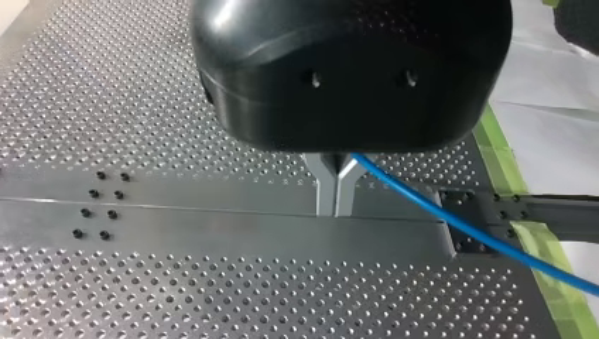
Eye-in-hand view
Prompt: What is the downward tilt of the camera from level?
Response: about 47°

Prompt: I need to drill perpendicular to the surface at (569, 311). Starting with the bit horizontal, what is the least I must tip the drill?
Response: about 89°

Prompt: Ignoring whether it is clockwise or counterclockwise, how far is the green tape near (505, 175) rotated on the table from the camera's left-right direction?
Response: about 89°

